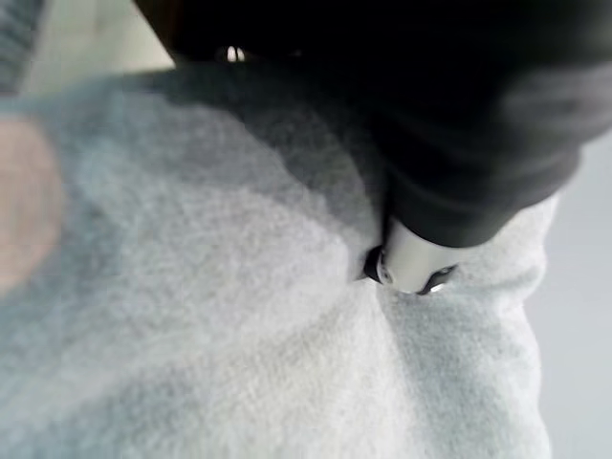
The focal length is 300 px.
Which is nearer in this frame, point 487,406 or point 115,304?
point 115,304

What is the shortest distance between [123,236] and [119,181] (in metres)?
0.01

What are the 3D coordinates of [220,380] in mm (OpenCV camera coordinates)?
(-24, 35, 78)

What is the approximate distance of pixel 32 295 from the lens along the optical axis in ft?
0.20

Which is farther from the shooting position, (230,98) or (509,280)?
(509,280)

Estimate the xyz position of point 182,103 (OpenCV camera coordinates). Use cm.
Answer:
(-3.2, -3.5, 7.3)

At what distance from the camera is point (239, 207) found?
7.6 centimetres

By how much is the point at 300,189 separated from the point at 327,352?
0.155 feet

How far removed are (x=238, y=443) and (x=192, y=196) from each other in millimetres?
63

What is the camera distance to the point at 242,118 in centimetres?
7.6

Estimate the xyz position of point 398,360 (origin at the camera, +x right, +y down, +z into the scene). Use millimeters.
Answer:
(31, 42, 109)

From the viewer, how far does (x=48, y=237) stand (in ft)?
0.21

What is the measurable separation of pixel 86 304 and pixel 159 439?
0.114ft

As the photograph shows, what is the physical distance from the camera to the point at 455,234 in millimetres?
76

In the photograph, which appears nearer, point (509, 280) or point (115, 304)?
point (115, 304)

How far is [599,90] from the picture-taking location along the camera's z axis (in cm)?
4.6

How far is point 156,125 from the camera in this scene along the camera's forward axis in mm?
71

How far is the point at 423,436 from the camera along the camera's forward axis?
10.6 centimetres

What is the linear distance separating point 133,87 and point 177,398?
75mm

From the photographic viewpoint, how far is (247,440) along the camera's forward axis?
78 millimetres

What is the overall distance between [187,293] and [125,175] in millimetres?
30
